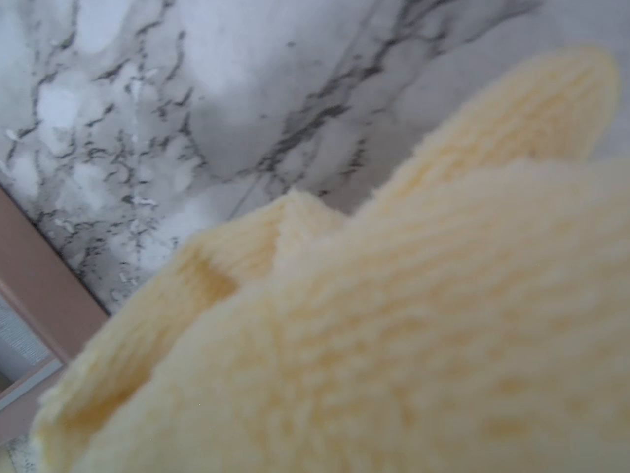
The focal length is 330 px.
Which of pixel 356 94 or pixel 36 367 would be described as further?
pixel 36 367

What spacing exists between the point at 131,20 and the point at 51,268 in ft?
0.35

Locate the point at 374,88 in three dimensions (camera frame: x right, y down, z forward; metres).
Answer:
(0.016, -0.036, 0.087)

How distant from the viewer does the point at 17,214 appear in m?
0.16

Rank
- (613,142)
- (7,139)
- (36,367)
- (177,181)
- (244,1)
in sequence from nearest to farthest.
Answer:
(613,142)
(244,1)
(177,181)
(7,139)
(36,367)

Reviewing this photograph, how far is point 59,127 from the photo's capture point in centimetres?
13.9

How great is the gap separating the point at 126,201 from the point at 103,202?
0.01m

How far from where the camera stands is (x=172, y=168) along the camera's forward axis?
124 mm

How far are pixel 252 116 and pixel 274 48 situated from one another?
19 mm

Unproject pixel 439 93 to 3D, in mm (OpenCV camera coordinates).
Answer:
(31, -33, 80)

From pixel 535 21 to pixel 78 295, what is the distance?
193 mm

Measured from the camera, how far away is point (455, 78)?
78 millimetres

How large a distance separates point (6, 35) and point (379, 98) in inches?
5.24

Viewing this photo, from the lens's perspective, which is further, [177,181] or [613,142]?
[177,181]

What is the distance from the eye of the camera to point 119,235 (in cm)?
14.8

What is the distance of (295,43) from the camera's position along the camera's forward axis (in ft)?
0.30

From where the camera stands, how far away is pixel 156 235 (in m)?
0.14

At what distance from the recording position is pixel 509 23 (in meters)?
0.07

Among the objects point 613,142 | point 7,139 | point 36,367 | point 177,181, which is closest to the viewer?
point 613,142

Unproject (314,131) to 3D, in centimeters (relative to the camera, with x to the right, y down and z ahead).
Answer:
(0.1, -2.8, 9.8)

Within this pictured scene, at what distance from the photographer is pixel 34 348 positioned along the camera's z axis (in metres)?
0.20

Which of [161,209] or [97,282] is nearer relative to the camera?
[161,209]

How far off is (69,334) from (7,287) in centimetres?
2.8
